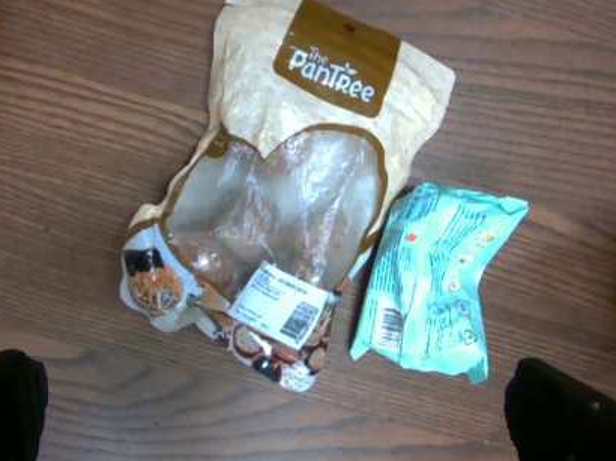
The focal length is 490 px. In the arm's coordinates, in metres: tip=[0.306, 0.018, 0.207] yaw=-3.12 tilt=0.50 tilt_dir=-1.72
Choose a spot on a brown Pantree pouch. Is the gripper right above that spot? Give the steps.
Brown Pantree pouch: at (245, 251)
Going straight down, the gripper lands at: (239, 278)
Offset right in the picture ≈ 0.003 m
Offset up in the picture ≈ 0.015 m
Picture right, in the arm's axes = (cos(yaw), sin(yaw)) = (cos(-3.12), sin(-3.12)) = (-1.000, -0.022)
Picture up, in the arm's axes = (-sin(yaw), cos(yaw)) = (0.022, -1.000)
Move = offset right × picture right + offset up × picture up = 0.003 × (-1.000, -0.022) + 0.015 × (0.022, -1.000) = (-0.003, -0.015) m
New position = tip + move = (0.306, 0.018) + (-0.003, -0.015) = (0.303, 0.003) m
Length of the move = √((-0.003)² + (-0.015)²) = 0.015 m
Lined up (within 0.02 m)? 0.015 < 0.02, so yes
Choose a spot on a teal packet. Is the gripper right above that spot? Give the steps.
Teal packet: at (448, 228)
Going straight down, the gripper lands at: (239, 278)
Offset right in the picture ≈ 0.122 m
Offset up in the picture ≈ 0.028 m
Picture right, in the arm's axes = (cos(yaw), sin(yaw)) = (cos(-3.12), sin(-3.12)) = (-1.000, -0.022)
Picture up, in the arm's axes = (-sin(yaw), cos(yaw)) = (0.022, -1.000)
Move = offset right × picture right + offset up × picture up = 0.122 × (-1.000, -0.022) + 0.028 × (0.022, -1.000) = (-0.121, -0.031) m
New position = tip + move = (0.306, 0.018) + (-0.121, -0.031) = (0.185, -0.013) m
Length of the move = √((-0.121)² + (-0.031)²) = 0.125 m
Lined up (within 0.02 m)? 0.125 ≥ 0.02, so no
